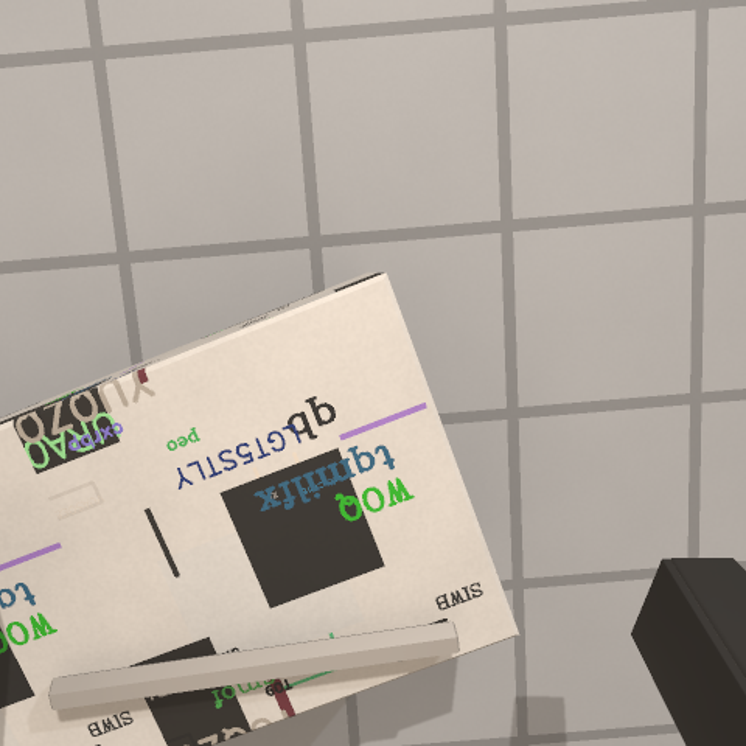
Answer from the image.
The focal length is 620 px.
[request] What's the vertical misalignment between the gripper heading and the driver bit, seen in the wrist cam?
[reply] 1.5 centimetres down
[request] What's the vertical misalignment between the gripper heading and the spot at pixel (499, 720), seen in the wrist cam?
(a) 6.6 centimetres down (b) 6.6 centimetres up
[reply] a
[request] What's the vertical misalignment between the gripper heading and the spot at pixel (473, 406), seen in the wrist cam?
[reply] 0.2 centimetres up
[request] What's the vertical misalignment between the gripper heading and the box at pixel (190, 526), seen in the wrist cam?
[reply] 0.3 centimetres up
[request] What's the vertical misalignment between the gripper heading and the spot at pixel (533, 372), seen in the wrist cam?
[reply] 0.9 centimetres up
